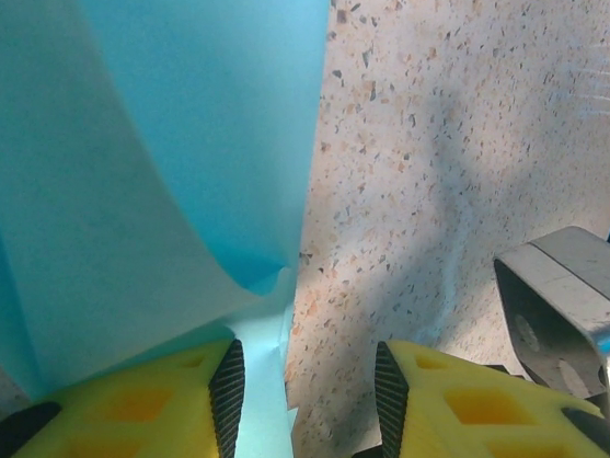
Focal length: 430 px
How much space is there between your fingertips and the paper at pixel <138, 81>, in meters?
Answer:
0.066
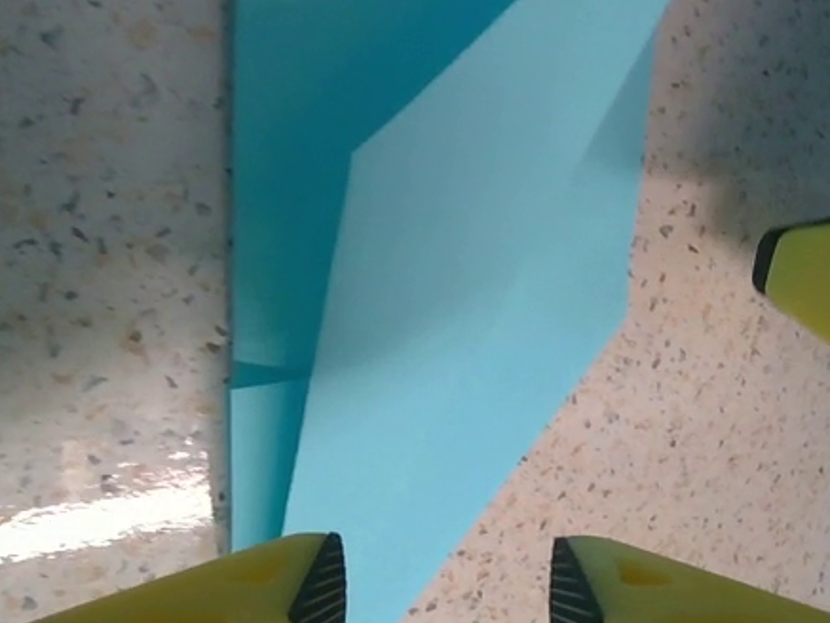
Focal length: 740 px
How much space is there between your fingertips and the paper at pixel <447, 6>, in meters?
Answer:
0.098
